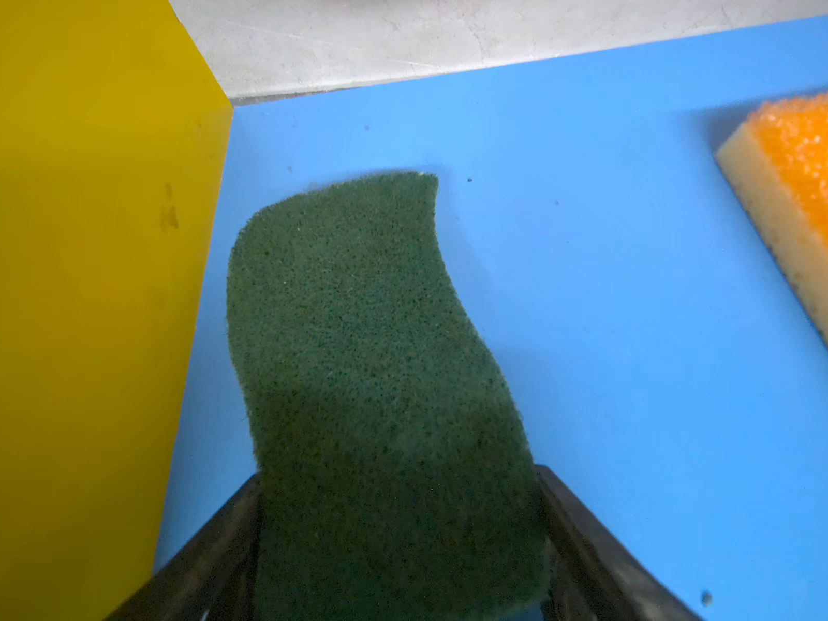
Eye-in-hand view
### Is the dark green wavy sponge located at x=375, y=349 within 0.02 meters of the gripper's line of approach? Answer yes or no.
No

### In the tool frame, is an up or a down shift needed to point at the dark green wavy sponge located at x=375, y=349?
Up

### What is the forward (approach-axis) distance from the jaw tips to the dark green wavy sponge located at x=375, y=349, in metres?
0.017 meters

